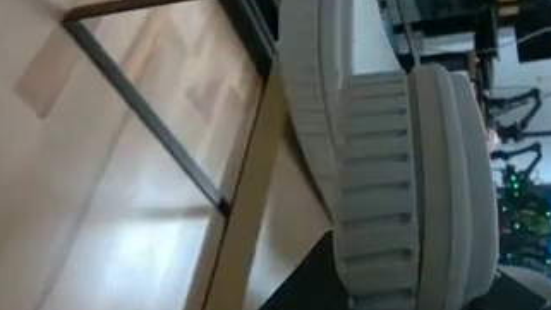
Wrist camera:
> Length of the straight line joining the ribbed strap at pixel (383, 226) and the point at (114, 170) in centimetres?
29.0 centimeters.
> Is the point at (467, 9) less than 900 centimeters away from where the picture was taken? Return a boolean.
True
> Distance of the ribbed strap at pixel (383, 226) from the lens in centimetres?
8.1 centimeters.
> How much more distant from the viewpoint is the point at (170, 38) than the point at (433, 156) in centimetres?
33.0 centimeters.
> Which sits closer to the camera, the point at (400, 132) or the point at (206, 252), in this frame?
The point at (400, 132).
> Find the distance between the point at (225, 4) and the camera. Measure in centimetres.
48.4 centimeters.
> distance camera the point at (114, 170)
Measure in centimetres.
34.9 centimeters.
